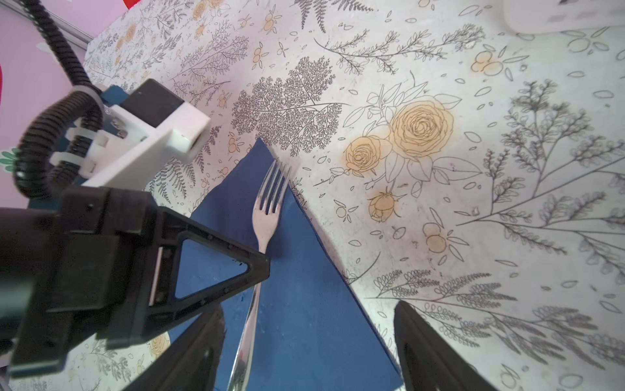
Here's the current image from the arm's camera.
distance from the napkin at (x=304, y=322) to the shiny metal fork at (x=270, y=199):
94 millimetres
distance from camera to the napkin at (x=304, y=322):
162 millimetres
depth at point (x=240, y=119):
236 millimetres
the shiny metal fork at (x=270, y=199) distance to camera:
193 millimetres
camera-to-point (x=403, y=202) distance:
147 millimetres
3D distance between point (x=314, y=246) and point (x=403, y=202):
71 millimetres
